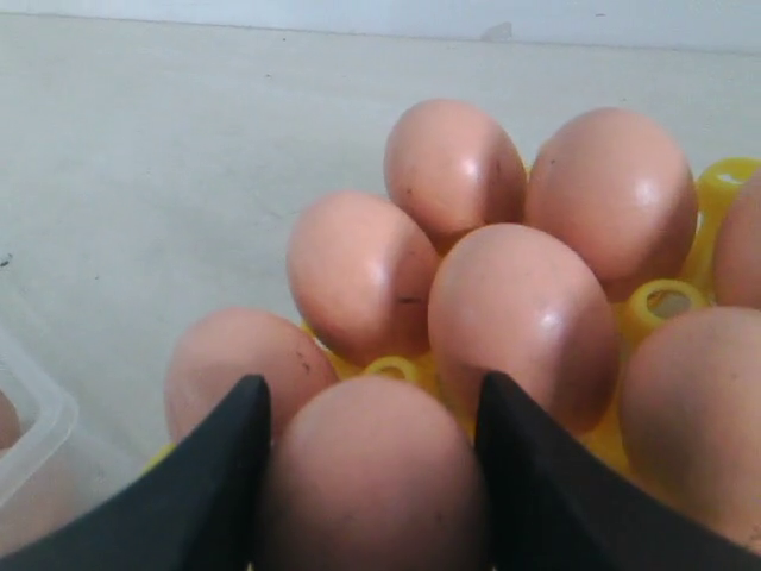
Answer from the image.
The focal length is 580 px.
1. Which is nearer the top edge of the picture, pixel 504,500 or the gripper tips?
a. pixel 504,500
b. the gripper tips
b
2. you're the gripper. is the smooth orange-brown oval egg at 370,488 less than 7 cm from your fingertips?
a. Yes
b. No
a
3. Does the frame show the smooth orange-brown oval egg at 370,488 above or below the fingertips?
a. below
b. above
a
